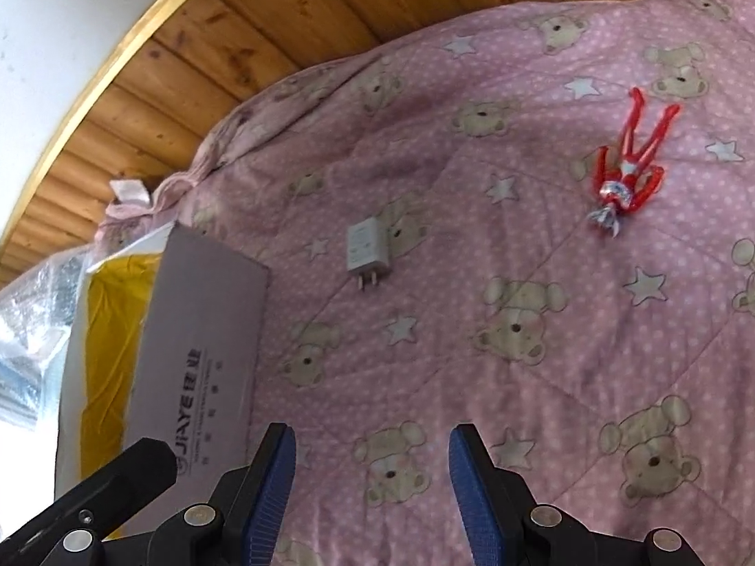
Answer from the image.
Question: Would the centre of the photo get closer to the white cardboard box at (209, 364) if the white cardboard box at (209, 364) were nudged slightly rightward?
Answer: yes

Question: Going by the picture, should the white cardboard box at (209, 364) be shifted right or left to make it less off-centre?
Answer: right

